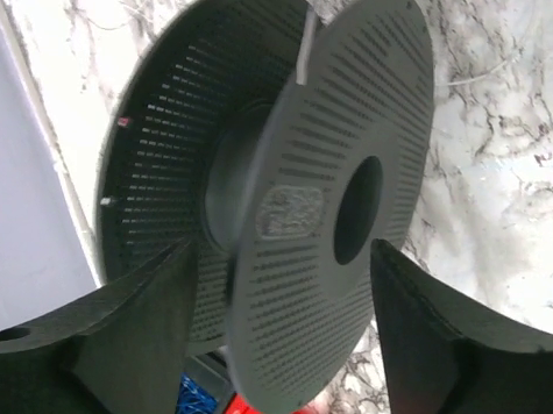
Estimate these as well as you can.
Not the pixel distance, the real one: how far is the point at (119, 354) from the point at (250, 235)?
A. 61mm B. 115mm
A
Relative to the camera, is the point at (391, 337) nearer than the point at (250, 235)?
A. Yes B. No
A
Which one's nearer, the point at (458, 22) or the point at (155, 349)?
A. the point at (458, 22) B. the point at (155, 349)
B
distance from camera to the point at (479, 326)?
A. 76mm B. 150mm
A
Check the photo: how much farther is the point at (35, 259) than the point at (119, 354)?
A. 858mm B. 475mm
B
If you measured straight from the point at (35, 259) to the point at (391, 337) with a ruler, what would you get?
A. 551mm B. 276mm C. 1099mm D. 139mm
A
